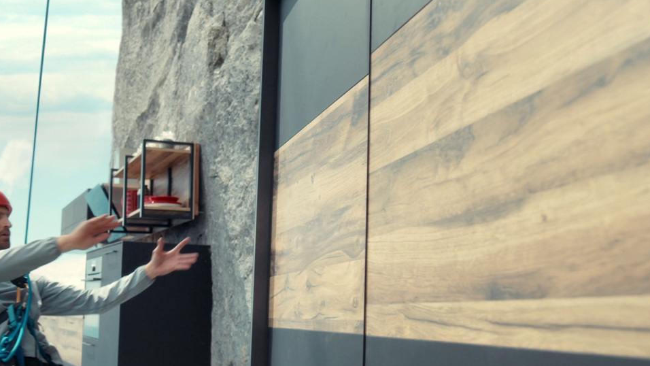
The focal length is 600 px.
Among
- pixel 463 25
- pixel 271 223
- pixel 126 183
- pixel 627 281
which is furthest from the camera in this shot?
pixel 126 183

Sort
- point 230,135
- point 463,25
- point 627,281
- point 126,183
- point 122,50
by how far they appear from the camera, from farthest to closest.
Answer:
point 122,50
point 126,183
point 230,135
point 463,25
point 627,281

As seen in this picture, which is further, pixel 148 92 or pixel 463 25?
pixel 148 92

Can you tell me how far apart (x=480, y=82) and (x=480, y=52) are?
0.05 metres

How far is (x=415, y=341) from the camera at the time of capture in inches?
47.2

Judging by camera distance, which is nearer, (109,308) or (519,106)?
(519,106)

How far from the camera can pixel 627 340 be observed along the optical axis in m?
0.72

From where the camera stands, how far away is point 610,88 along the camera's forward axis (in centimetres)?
78

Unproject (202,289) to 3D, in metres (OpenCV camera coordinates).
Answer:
(-0.60, 0.52, 2.83)

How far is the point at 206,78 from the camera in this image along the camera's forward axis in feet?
9.73

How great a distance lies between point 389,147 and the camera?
137 centimetres

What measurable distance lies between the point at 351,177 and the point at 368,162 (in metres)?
0.10

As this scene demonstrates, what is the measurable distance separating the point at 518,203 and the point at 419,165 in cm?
33

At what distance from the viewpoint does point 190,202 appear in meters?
2.95

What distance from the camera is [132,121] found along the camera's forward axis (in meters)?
4.53

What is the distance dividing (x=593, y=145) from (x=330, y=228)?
96 cm

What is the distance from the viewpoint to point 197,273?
9.29ft

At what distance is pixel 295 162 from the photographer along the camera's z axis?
2048mm

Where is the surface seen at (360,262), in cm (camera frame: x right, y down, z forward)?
(8, 20, 147)

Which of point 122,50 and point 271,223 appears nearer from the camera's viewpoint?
point 271,223

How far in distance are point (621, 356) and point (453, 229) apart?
40 cm

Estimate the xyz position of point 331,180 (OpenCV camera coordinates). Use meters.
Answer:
(0.01, -0.01, 1.70)

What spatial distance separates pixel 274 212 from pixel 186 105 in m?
1.35
